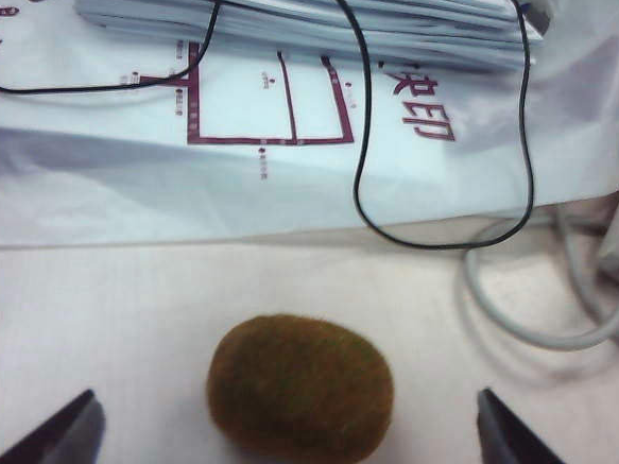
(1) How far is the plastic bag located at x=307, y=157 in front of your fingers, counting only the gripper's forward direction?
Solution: The approach-axis offset between the TCP and the plastic bag located at x=307, y=157 is 7.3 inches.
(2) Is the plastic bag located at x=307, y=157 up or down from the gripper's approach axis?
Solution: For pointing at the plastic bag located at x=307, y=157, the required vertical shift in the end effector's frame is down.
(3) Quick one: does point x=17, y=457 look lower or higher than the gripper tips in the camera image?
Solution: In the camera image, point x=17, y=457 appears lower than the gripper tips.
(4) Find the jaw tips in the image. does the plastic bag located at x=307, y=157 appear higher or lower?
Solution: In the image, the plastic bag located at x=307, y=157 appears higher than the jaw tips.
